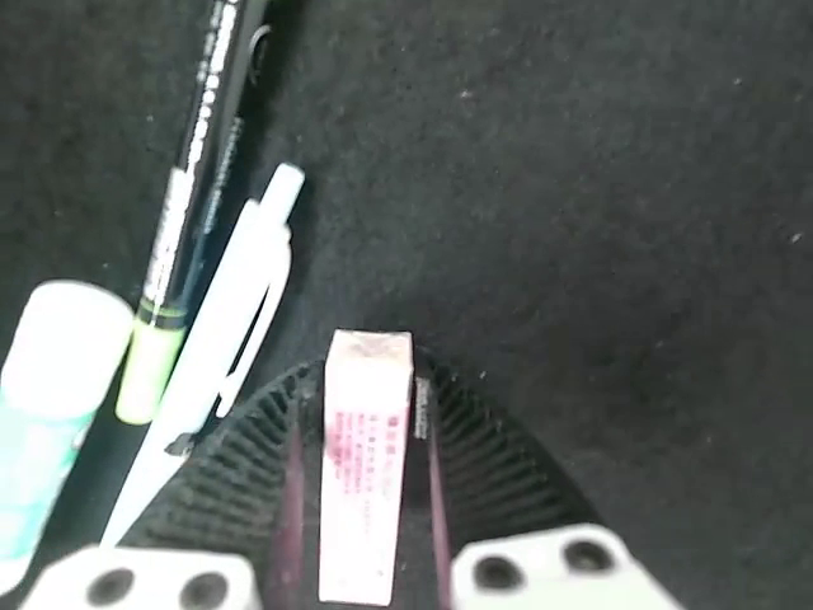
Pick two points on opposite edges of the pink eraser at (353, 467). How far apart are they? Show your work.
True size ~ 1.8 cm
Edge pixels: (321, 465), (402, 470)
Size in pixels = sqrt((402 - 321)**2 + (470 - 465)**2) = 81 px
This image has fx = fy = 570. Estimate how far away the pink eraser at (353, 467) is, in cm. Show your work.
Distance from the camera = focal length * true size / size in pixels = 570 * 1.8 / 81 = 12.7 cm
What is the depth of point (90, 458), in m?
0.14
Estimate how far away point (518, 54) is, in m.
0.11
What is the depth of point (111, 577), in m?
0.07
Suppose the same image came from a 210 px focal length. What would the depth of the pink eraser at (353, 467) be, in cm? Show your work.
Distance from the camera = focal length * true size / size in pixels = 210 * 1.8 / 81 = 4.7 cm
